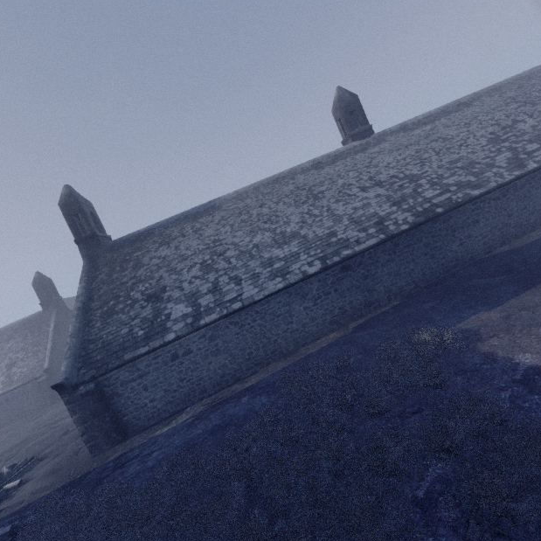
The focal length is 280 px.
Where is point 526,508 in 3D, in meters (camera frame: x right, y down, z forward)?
(3.13, 2.91, 3.37)

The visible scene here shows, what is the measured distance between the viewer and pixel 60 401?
25536 millimetres

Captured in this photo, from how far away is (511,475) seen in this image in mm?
3819

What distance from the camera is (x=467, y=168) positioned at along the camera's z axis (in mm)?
15048

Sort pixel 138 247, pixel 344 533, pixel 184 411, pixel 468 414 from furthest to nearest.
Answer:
pixel 138 247 > pixel 184 411 > pixel 468 414 > pixel 344 533

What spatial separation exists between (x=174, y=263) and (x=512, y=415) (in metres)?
13.9

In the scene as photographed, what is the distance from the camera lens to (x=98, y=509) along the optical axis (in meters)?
6.76

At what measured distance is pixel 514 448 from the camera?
13.0ft

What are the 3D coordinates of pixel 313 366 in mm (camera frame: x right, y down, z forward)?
(1436, 3232, 9360)

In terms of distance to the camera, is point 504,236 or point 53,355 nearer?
point 504,236

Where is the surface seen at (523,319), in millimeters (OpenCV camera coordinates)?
(6855, 1327, 7487)

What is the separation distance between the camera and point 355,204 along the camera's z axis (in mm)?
14900

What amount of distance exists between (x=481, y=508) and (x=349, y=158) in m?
18.6

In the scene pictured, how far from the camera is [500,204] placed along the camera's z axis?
542 inches

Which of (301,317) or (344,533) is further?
(301,317)

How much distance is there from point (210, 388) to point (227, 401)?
5.48ft

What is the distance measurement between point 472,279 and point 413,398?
7678 mm

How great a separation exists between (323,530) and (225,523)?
2.02 m

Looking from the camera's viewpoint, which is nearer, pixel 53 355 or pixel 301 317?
pixel 301 317

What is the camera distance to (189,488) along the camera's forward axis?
6.49 m

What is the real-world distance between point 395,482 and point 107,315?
13.1 m

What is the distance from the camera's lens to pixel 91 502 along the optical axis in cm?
750

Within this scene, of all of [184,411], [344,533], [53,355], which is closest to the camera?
[344,533]
